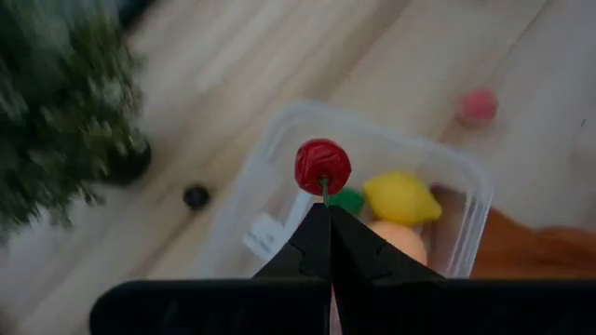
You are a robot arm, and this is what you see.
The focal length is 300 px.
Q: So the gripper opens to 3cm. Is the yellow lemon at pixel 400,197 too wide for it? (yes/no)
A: yes
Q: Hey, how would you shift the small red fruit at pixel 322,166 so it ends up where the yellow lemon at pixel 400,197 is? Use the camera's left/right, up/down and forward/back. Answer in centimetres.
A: right: 6.9cm, down: 2.3cm, forward: 11.0cm
